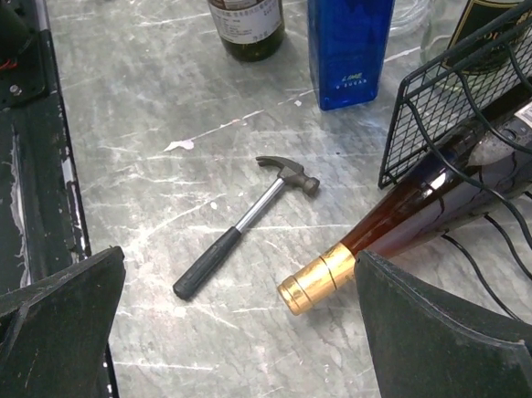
Taking the amber bottle located at <431, 203> as the reference point, is the label located at <246, 11> to the right or to the left in the picture?
left

Horizontal position check: is the gold cap located at <326, 273> right or left of the label located at <246, 11> in the image?
right

For reaching the label located at <246, 11>, does the gold cap located at <326, 273> go up or down in the picture?
up

